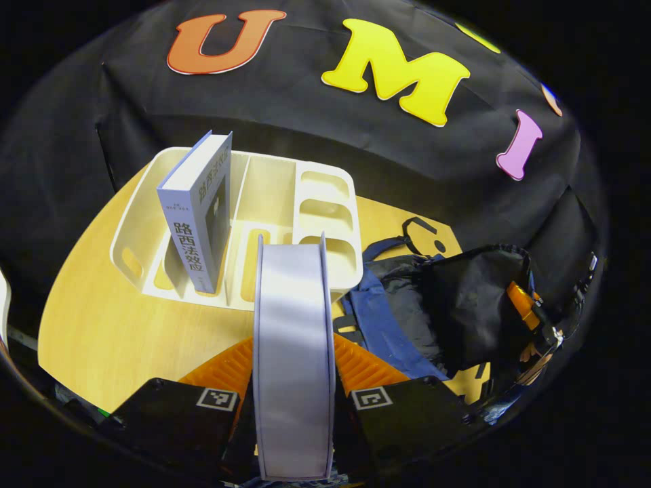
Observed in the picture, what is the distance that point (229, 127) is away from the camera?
441 millimetres

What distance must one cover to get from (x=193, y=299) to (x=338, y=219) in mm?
283

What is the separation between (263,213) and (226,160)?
0.582 feet

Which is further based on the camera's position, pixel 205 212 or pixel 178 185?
pixel 205 212

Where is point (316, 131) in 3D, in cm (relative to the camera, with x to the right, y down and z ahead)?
(-1.2, -32.2, 47.6)

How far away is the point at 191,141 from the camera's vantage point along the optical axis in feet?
1.489

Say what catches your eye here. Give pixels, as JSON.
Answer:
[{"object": "schoolbag", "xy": [456, 312]}]

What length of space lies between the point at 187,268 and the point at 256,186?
0.207 m

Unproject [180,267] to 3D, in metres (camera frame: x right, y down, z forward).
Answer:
(-0.211, 0.039, 0.261)

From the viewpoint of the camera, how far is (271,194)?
382 mm

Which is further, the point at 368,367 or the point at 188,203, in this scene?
the point at 188,203

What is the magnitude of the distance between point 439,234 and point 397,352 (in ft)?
1.673

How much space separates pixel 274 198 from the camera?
39.2 centimetres

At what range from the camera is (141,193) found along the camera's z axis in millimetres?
223

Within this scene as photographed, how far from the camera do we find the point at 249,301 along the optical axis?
33.5 cm

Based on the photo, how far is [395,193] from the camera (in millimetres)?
637

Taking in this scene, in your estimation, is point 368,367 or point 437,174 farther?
point 437,174

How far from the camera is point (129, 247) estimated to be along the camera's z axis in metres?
0.209
